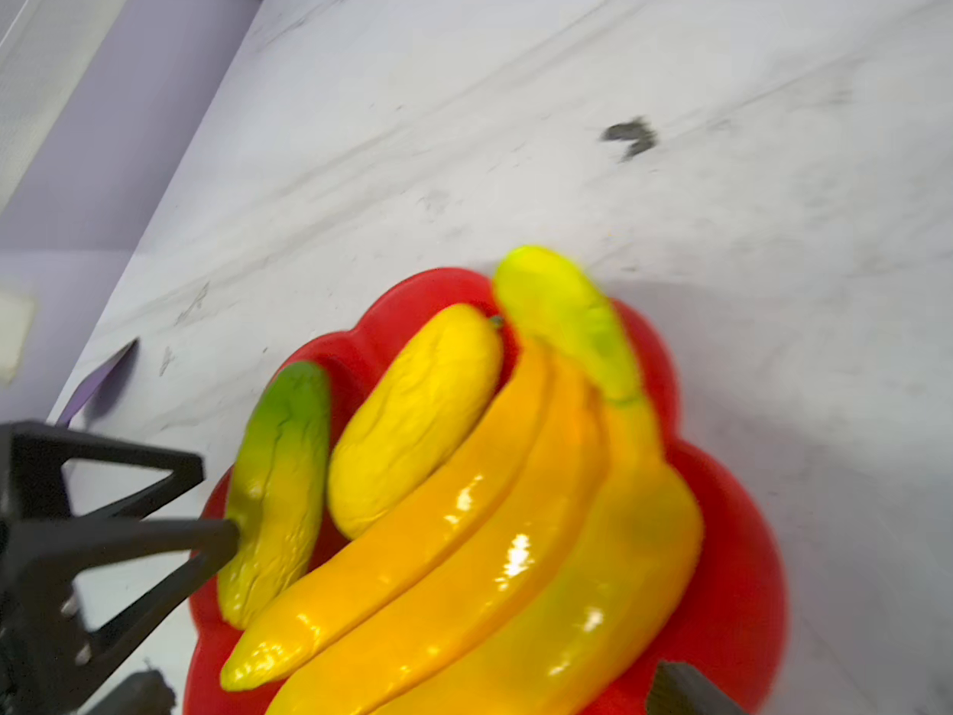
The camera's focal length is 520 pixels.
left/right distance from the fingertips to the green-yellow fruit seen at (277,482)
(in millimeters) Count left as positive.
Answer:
56
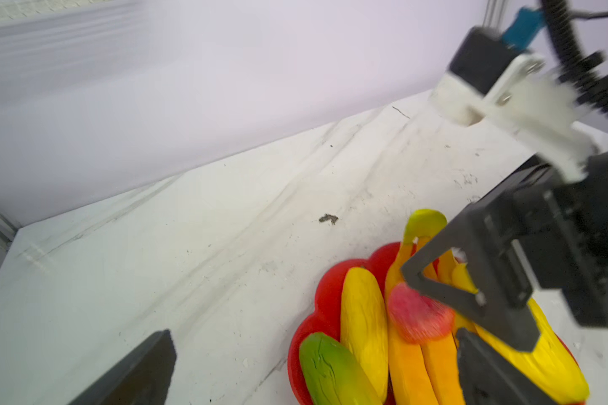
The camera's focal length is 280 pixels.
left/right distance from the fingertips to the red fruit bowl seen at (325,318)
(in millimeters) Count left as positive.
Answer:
-12
